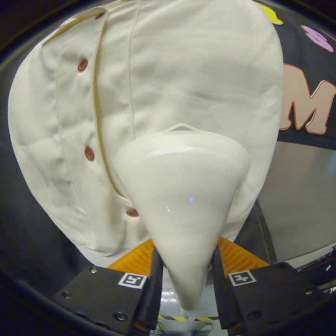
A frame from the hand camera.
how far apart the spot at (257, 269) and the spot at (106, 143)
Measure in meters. Close to 0.185 meters.
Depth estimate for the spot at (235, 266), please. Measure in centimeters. It's 7.0 centimeters away.
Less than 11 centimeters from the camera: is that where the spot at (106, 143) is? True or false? false
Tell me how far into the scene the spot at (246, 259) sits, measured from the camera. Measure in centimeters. It's 7.5 centimeters away.
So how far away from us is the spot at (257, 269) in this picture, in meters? 0.053 meters from the camera.
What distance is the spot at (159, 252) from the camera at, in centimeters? Roughly 10.1 centimeters.
